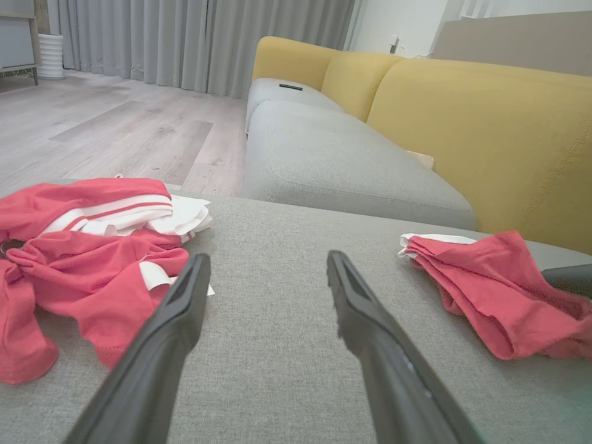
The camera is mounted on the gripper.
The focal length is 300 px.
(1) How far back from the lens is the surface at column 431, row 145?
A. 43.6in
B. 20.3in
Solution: A
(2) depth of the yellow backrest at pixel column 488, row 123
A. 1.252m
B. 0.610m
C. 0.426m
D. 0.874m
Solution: D
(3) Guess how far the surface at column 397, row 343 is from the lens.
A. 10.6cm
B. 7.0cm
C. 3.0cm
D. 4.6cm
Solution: B
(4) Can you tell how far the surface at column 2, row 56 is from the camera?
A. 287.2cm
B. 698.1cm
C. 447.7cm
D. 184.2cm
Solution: D
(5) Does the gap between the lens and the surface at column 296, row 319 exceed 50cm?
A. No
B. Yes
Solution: A
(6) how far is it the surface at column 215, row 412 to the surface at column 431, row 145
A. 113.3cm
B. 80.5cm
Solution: A
